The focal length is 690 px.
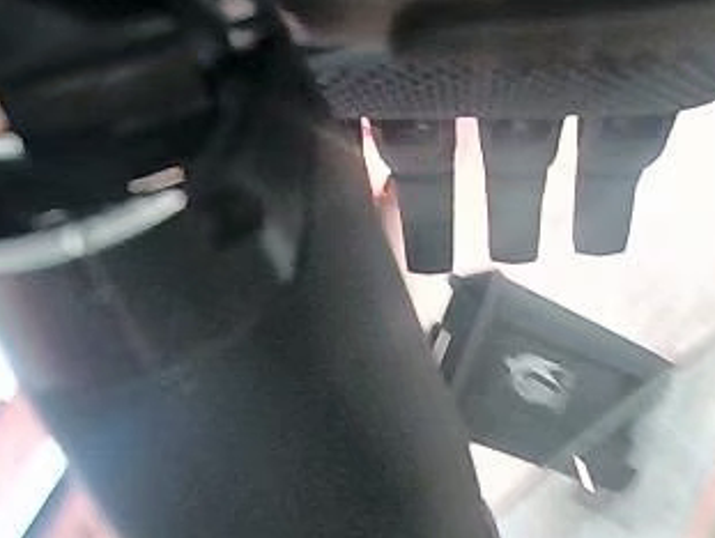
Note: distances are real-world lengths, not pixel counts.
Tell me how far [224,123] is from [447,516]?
52 mm

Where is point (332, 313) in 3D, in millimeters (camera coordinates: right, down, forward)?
(-2, 4, 69)

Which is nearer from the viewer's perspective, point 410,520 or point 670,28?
point 670,28

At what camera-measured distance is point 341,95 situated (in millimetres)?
74

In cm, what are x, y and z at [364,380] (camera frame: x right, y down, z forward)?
(0.1, 1.2, 7.2)

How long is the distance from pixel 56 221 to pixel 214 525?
3.4 cm

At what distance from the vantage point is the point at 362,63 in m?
0.066

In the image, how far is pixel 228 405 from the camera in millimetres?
68

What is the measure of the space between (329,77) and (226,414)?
0.034 meters

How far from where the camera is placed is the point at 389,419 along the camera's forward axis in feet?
0.246

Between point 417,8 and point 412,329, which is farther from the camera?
point 412,329

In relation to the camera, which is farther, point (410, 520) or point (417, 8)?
point (410, 520)

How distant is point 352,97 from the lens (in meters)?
0.074

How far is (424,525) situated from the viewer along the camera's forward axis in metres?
0.080

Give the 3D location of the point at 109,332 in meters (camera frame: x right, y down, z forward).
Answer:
(-0.021, 0.006, 0.064)

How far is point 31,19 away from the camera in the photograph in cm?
6.1

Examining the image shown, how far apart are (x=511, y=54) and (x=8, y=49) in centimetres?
4.2

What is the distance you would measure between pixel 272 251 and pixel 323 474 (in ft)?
0.082

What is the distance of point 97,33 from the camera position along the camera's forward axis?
0.201 feet

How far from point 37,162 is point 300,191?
24mm

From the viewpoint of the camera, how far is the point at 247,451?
0.230 feet
